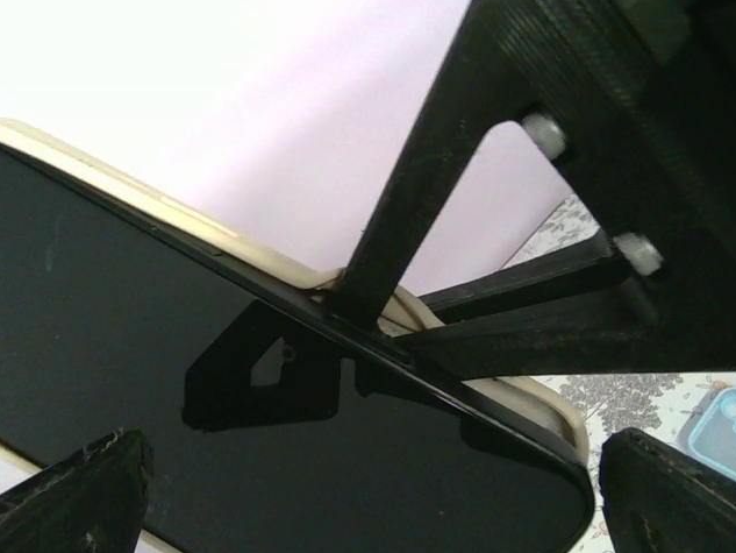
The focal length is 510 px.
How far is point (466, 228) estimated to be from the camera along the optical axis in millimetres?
590

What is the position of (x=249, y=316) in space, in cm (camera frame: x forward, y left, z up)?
(9.3, 2.2, -0.7)

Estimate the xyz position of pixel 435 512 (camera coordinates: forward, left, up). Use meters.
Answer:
(0.098, -0.013, -0.046)

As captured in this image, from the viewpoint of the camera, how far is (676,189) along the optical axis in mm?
60

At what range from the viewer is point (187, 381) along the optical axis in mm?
100

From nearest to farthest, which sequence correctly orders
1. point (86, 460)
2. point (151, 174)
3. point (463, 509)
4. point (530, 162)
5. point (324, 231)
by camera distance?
point (86, 460) → point (463, 509) → point (151, 174) → point (324, 231) → point (530, 162)

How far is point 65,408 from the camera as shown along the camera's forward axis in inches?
4.26

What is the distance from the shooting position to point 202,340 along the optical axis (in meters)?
0.096

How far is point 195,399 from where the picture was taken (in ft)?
0.331

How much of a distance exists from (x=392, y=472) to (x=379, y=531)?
16mm

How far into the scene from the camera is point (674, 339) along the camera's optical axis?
7.1 centimetres

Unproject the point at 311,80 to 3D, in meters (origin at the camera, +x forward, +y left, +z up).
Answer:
(0.411, 0.047, 0.160)

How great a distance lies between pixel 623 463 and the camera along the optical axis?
85 mm

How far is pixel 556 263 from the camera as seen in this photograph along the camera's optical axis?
99mm

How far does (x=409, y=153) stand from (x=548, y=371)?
0.044 metres

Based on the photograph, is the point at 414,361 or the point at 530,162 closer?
the point at 414,361

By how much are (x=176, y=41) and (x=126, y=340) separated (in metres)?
0.309

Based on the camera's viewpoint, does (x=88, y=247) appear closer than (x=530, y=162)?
Yes

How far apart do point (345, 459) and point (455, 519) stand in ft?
0.080

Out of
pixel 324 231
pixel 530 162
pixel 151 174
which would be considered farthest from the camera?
pixel 530 162

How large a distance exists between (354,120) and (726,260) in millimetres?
413
